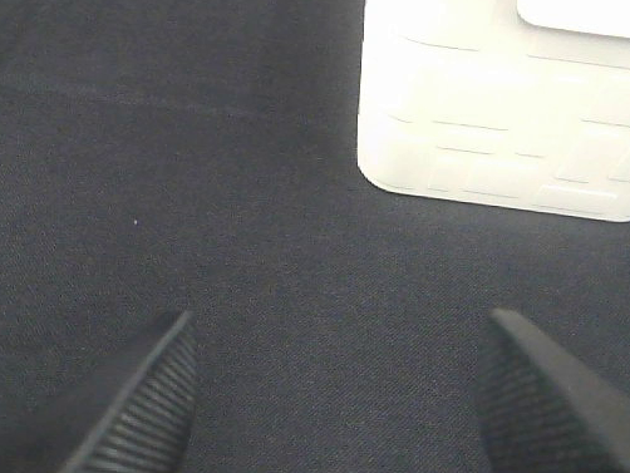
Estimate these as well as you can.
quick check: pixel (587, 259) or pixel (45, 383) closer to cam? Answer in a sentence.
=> Pixel (45, 383) is nearer the lens.
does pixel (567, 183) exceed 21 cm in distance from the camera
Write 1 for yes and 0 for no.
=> 1
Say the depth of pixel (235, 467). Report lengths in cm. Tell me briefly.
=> Depth: 34.6 cm.
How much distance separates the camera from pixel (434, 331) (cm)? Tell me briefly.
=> Somewhere near 39.5 cm.
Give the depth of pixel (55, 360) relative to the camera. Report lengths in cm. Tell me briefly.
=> 37.5 cm from the camera.
